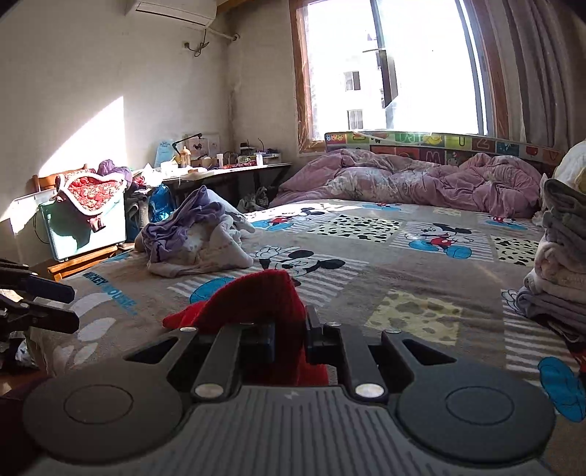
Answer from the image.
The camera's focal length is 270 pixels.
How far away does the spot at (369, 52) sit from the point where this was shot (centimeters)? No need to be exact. 157 cm.
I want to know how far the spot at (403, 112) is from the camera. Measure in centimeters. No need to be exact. 161 cm.
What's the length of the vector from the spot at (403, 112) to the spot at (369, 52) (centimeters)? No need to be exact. 54 cm.
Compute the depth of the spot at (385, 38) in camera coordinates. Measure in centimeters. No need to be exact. 147 cm.
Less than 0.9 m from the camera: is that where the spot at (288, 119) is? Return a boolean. False
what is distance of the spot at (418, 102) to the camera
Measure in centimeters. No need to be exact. 153 cm.
